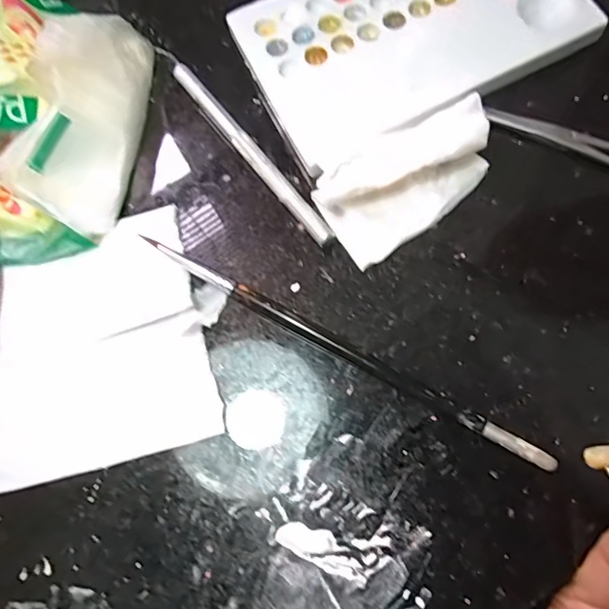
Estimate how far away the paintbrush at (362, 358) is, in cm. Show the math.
Edges: (141, 237), (557, 469)
Actual span across the view ≈ 19.0 cm
Apparent span = √((557 - 141)² + (469 - 237)²) = 476 px
Focal length ≈ 480 px
Distance = focal length × actual span / apparent span = 480 × 19.0 / 476 = 19.2 cm
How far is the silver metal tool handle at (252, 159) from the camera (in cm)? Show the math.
Edges: (173, 67), (329, 241)
Actual span across the view ≈ 10.6 cm
Apparent span = √((329 - 173)² + (241 - 67)²) = 234 px
Distance = focal length × actual span / apparent span = 480 × 10.6 / 234 = 21.7 cm
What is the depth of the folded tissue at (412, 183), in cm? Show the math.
Edges: (331, 230), (487, 119)
Actual span across the view ≈ 8.2 cm
Apparent span = √((487 - 331)² + (230 - 119)²) = 191 px
Distance = focal length × actual span / apparent span = 480 × 8.2 / 191 = 20.6 cm
